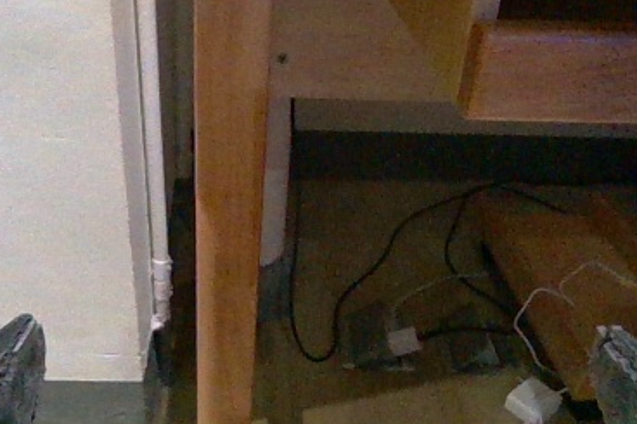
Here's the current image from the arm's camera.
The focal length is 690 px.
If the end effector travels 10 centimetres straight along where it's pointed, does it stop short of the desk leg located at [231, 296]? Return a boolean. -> true
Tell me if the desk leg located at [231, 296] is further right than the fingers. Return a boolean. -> false
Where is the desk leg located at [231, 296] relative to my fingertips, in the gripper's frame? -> left by 2.4 centimetres, down by 20.2 centimetres and forward by 27.3 centimetres
